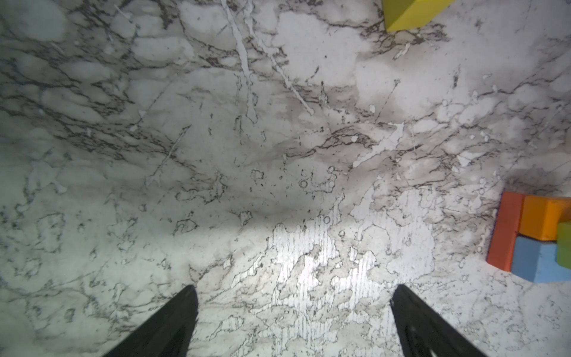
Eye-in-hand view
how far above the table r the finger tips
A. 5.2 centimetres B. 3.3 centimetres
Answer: A.
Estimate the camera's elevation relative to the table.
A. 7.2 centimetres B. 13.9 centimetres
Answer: B.
